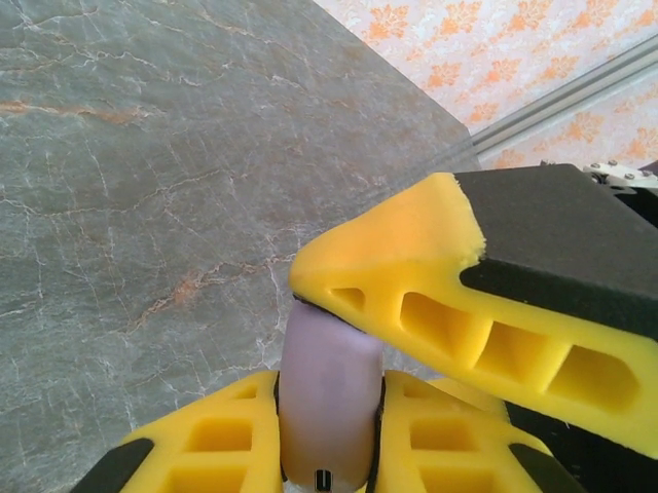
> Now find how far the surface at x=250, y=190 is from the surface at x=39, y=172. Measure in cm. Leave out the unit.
11.9
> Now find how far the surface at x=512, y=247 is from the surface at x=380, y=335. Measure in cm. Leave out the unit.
2.7
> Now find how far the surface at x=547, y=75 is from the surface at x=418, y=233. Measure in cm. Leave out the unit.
70.1
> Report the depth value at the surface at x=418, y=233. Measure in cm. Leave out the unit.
6.9
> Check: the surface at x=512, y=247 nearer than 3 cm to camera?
no
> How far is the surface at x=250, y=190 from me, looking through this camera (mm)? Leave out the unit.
268
